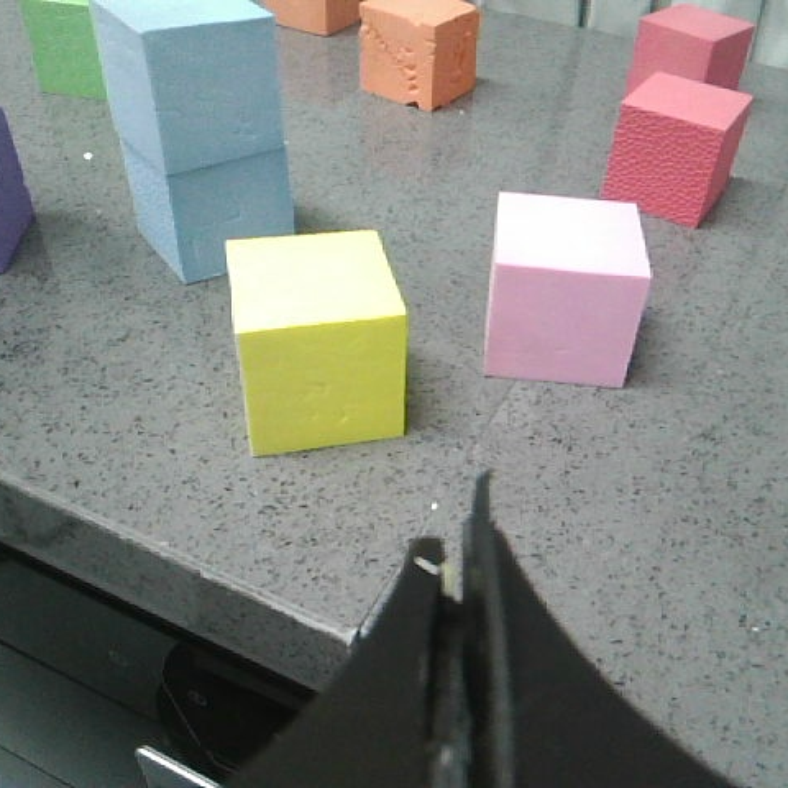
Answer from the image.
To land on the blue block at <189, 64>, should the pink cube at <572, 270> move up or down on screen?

up

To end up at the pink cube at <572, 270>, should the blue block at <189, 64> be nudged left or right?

right

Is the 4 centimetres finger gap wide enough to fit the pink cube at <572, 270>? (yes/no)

no

